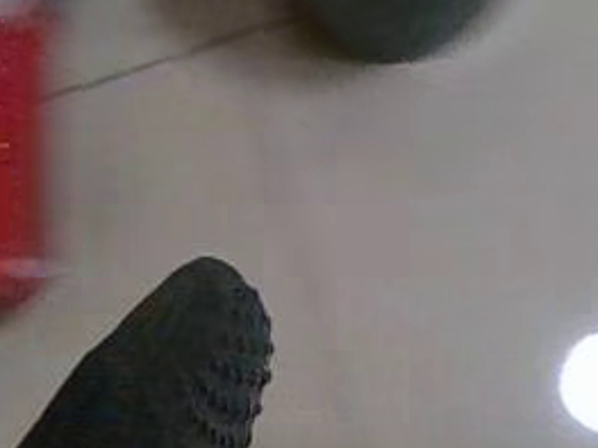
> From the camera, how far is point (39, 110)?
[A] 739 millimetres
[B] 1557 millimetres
A
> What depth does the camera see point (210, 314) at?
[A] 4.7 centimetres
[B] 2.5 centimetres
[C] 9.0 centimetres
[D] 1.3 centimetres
C
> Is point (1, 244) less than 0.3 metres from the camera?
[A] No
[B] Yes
A
